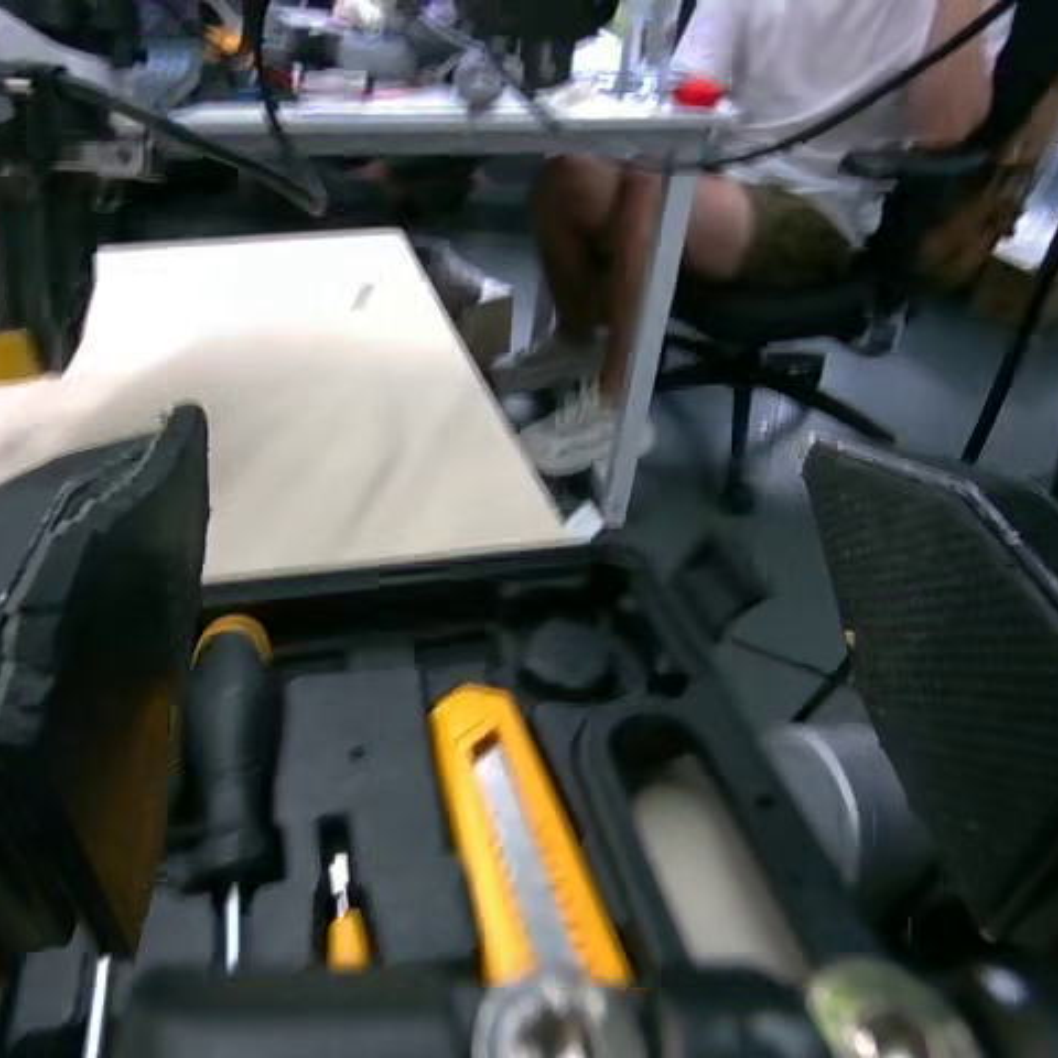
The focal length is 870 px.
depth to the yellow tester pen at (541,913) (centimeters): 19.2
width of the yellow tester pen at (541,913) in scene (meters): 0.028
